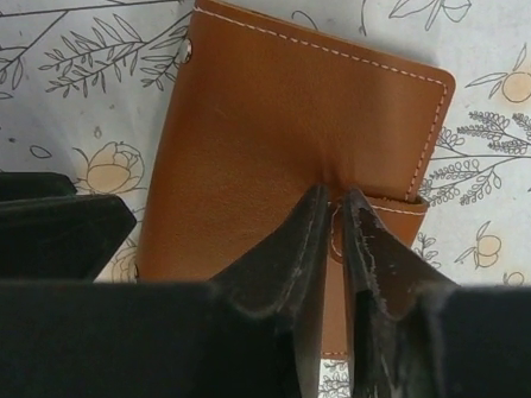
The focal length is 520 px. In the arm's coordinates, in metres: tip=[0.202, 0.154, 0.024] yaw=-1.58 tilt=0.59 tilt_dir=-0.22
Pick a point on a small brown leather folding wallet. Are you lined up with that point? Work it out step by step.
Small brown leather folding wallet: at (302, 109)
Going straight down, the gripper lands at: (328, 180)
Offset right in the picture: about -0.008 m
Offset up in the picture: about 0.024 m
Picture right, in the arm's axes = (cos(yaw), sin(yaw)) = (cos(-1.58), sin(-1.58)) = (-0.009, -1.000)
Picture up, in the arm's axes = (-sin(yaw), cos(yaw)) = (1.000, -0.009)
Move = offset right * picture right + offset up * picture up = -0.008 * (-0.009, -1.000) + 0.024 * (1.000, -0.009) = (0.024, 0.008) m
Target = tip + move = (0.202, 0.154) + (0.024, 0.008) = (0.226, 0.162) m
Distance to move = sqrt(0.024^2 + 0.008^2) = 0.025 m
Lined up (within 0.02 m)? 0.025 >= 0.02, so no
